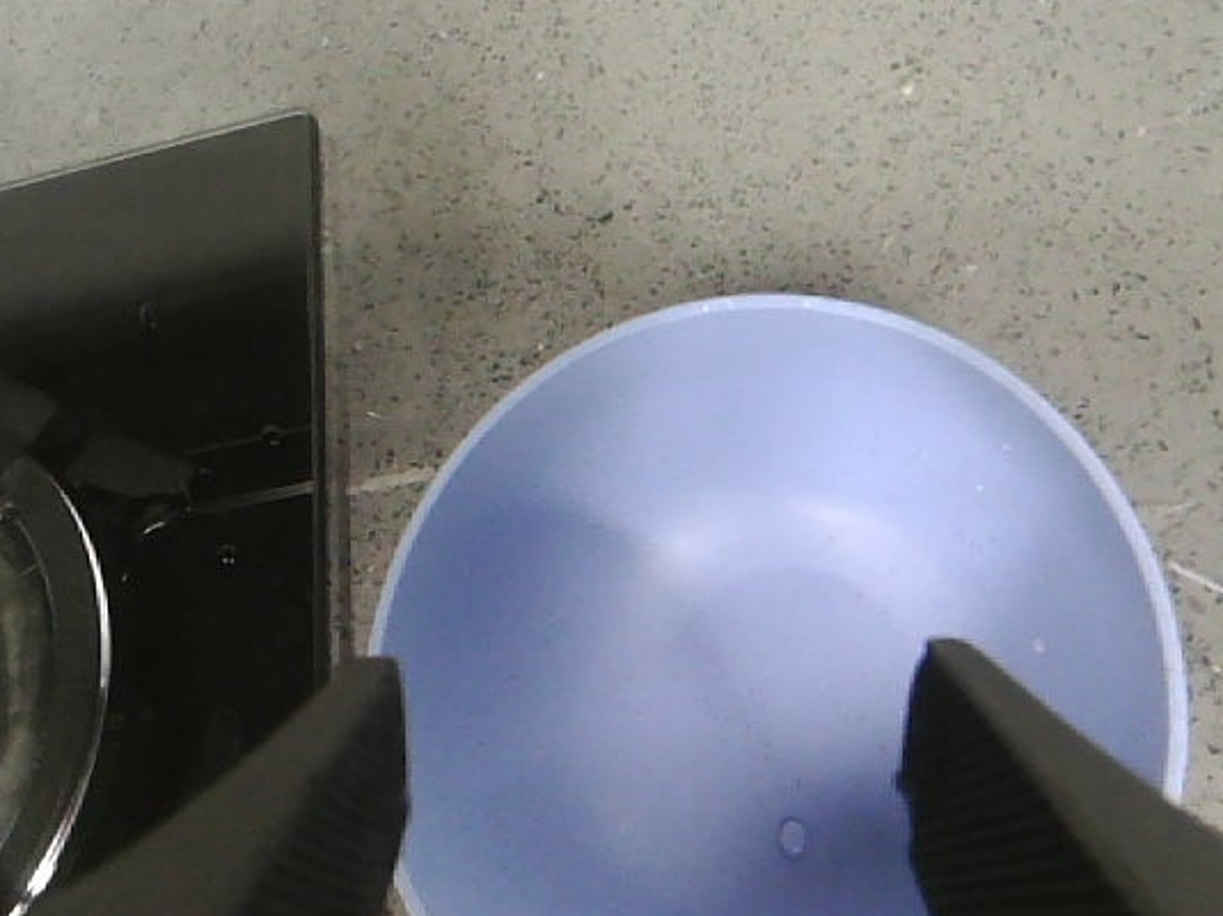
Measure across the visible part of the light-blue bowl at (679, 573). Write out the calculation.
Actual size ≈ 14.9 cm
Edges: (376, 646), (1178, 646)
Apparent size = 1178 - 376 = 802 px
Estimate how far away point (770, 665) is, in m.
0.271
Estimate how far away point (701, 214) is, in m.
0.324
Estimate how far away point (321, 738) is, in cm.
9.3
